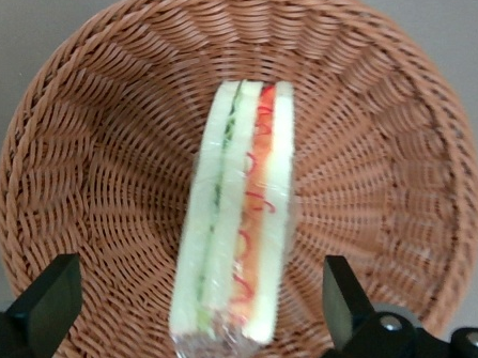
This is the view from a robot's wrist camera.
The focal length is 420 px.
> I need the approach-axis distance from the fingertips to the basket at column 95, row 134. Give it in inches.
Approx. 5.1in.
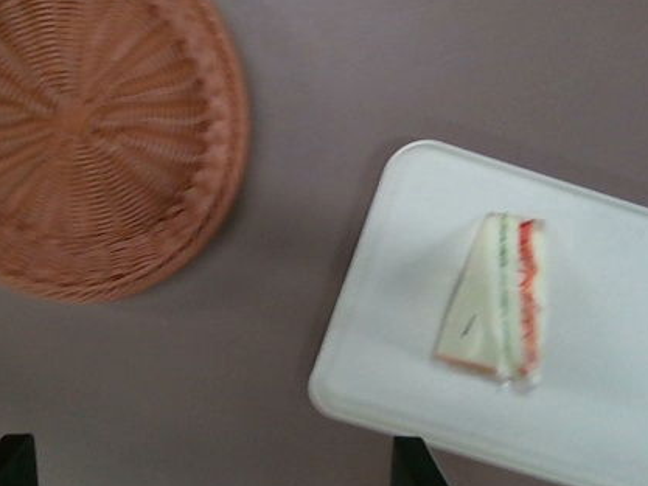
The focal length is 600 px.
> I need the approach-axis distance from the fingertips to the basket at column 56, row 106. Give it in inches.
Approx. 14.3in.
